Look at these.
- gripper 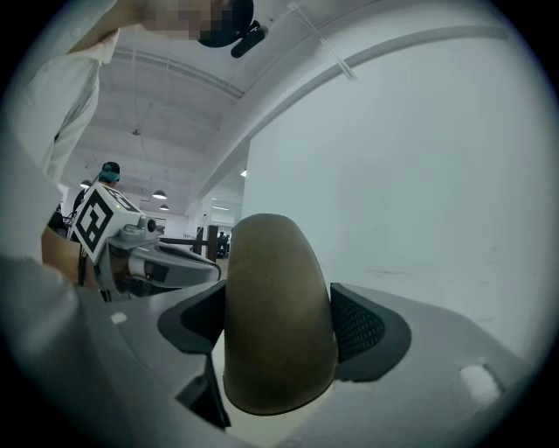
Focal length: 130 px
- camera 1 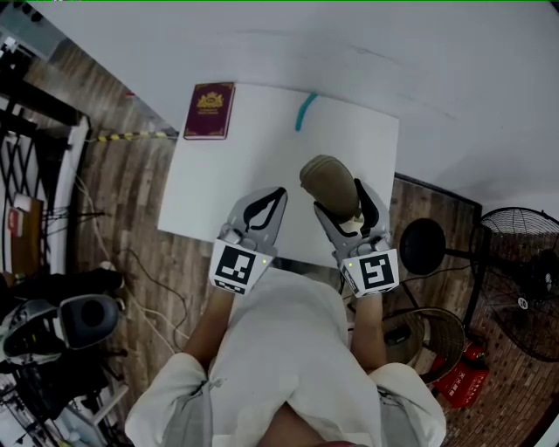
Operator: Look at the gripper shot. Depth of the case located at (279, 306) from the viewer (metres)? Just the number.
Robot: 0.06
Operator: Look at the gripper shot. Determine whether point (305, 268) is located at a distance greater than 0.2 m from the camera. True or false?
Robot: false
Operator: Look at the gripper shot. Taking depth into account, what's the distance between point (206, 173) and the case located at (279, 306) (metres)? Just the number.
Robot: 2.97
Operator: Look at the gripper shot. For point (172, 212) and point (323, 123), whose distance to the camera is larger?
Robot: point (172, 212)
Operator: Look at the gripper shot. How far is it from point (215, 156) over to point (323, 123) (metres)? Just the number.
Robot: 2.10
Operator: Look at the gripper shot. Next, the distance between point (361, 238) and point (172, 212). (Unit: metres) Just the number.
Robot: 6.49
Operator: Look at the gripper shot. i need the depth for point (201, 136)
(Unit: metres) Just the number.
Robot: 2.79
